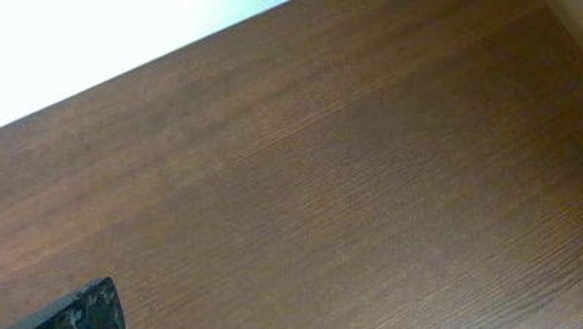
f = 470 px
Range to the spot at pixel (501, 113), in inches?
Roughly 19.6 inches
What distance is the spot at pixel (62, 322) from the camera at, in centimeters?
Roughly 8.0 centimeters
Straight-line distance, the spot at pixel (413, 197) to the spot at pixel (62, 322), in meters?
Roughly 0.428 meters
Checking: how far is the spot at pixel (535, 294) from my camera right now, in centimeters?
Roughly 44.5 centimeters
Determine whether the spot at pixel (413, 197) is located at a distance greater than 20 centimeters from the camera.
Yes
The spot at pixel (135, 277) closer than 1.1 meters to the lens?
Yes
